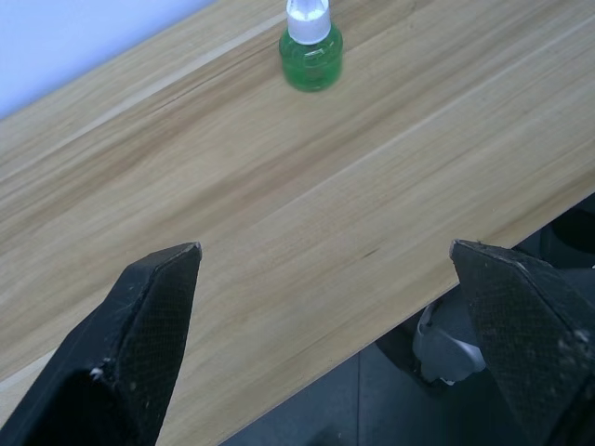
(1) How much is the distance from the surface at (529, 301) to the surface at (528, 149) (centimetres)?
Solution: Roughly 21.5 centimetres
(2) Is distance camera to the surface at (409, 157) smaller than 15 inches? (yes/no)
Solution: Yes
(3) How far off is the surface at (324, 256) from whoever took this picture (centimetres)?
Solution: Roughly 23.5 centimetres
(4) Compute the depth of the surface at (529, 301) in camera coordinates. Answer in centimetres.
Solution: Roughly 7.0 centimetres
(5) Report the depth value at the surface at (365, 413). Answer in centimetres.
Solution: Roughly 82.2 centimetres
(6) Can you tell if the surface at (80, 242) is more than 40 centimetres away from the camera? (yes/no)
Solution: No
